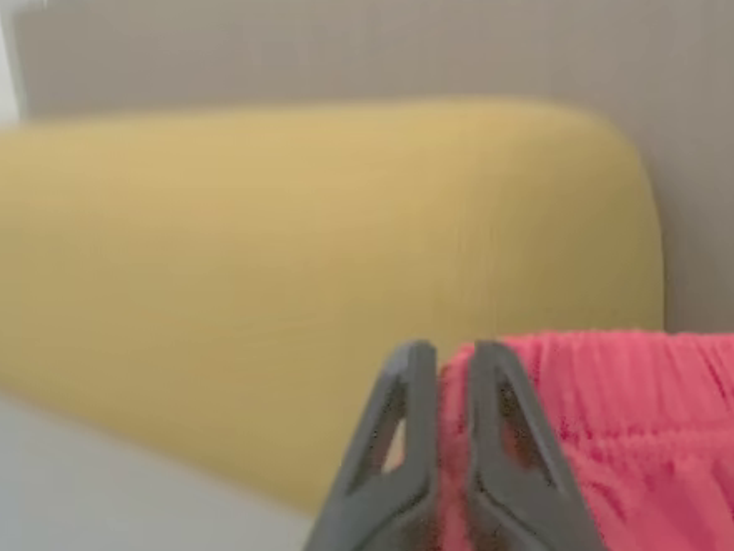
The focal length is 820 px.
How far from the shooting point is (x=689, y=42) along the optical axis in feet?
2.472

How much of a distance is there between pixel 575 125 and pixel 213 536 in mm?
475

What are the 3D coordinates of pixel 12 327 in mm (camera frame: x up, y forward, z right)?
(-73, 1178, -489)

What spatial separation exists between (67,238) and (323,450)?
46.4 cm

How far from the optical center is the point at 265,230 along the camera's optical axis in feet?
2.474

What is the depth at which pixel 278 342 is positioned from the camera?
0.762 metres

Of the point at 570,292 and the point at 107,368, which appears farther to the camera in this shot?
the point at 107,368

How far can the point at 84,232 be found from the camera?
0.984m

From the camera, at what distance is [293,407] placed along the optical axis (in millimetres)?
766

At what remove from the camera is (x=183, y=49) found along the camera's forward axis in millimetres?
1293

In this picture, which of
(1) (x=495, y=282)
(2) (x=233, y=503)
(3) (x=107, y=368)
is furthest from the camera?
(3) (x=107, y=368)

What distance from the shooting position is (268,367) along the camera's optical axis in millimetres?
779

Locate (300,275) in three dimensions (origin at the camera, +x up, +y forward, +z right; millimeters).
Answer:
(0, 726, -57)

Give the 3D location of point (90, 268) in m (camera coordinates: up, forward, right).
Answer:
(0.007, 0.987, -0.320)

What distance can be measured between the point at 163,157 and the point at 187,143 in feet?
0.098

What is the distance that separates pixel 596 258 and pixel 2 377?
0.929 m

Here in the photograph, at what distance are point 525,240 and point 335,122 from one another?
9.77 inches

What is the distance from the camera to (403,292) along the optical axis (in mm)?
650

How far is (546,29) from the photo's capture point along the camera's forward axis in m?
0.854

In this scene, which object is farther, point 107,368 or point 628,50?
point 107,368

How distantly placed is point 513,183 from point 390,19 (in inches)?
17.54

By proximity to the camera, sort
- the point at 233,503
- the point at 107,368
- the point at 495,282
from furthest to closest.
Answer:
1. the point at 107,368
2. the point at 233,503
3. the point at 495,282
